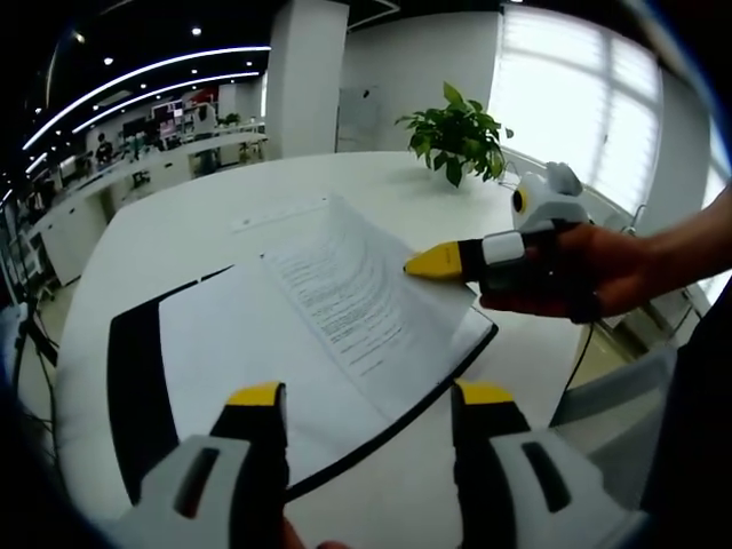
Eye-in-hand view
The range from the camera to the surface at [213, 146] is 65.2 inches.
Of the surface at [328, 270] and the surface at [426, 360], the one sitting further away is the surface at [328, 270].
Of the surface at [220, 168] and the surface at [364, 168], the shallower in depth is the surface at [364, 168].
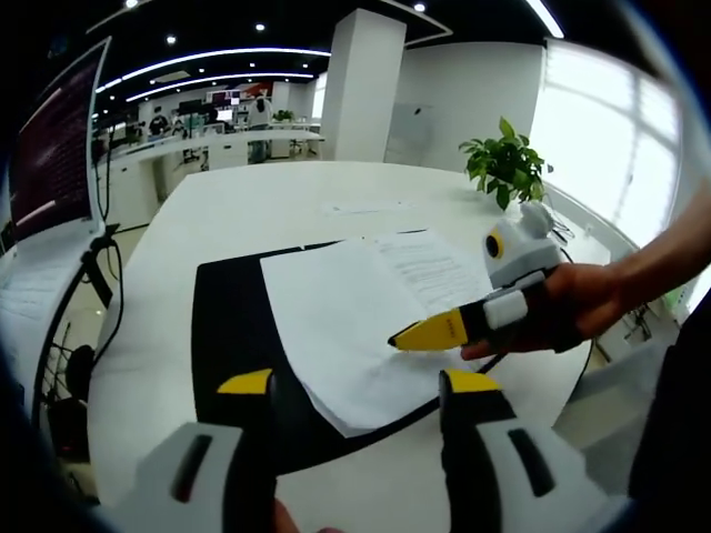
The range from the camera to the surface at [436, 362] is 9.2 inches.
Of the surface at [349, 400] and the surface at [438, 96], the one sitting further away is the surface at [438, 96].
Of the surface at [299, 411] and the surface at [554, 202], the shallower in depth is the surface at [299, 411].
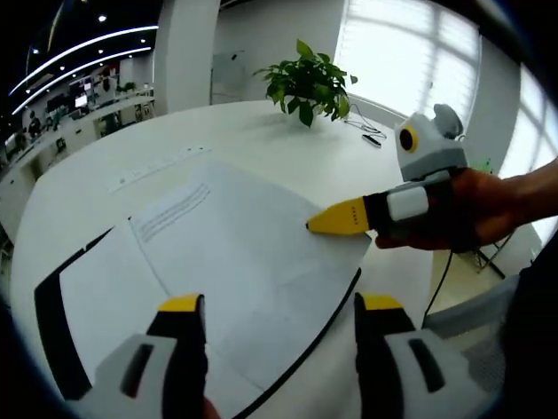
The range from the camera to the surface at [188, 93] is 83.3 inches.
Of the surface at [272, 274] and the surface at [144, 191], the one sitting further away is the surface at [144, 191].
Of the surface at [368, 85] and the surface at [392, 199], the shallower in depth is the surface at [392, 199].
